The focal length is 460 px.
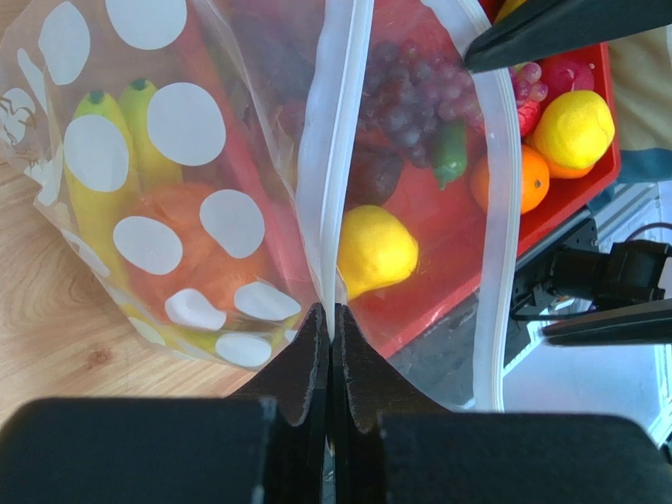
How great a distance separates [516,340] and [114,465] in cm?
61.1

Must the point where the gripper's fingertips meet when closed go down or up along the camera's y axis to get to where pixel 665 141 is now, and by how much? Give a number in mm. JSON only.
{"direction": "up", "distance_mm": 155}

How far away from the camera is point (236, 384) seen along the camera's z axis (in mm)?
377

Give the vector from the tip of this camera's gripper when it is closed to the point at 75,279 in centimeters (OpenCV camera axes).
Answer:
(-17.3, -0.2, 15.2)

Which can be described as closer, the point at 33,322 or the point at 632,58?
the point at 33,322

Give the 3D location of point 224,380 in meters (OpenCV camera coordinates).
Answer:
(-0.091, 0.105, 0.369)

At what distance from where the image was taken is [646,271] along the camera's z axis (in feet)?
1.574

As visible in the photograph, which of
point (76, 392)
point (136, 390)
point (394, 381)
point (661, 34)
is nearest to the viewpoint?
point (394, 381)

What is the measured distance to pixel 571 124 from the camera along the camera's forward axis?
419 millimetres

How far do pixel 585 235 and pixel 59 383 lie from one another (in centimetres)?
63.8

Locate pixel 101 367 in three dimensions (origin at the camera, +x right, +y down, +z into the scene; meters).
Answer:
(-0.165, 0.081, 0.317)

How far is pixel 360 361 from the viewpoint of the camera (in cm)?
9.6

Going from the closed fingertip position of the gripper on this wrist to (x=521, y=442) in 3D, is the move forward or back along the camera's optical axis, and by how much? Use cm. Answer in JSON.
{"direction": "back", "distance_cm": 11.7}

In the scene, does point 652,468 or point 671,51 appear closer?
point 652,468

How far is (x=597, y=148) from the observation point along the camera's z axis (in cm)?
42.3

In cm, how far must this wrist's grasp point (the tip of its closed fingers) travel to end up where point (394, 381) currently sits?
6.4

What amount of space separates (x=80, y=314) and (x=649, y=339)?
1.041 ft

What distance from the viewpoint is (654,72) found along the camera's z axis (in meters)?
0.519

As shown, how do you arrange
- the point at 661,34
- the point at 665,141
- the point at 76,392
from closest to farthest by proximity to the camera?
the point at 76,392
the point at 661,34
the point at 665,141

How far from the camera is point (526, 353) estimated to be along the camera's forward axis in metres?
0.598

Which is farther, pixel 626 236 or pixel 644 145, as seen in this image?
pixel 626 236

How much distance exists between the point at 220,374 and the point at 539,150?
367mm

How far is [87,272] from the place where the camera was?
0.304 meters

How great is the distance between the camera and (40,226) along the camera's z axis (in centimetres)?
28.7

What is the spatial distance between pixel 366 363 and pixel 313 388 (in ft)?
0.056

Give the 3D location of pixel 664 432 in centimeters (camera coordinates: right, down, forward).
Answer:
(67.2, 37.0, 91.8)

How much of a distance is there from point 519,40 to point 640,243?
456 mm
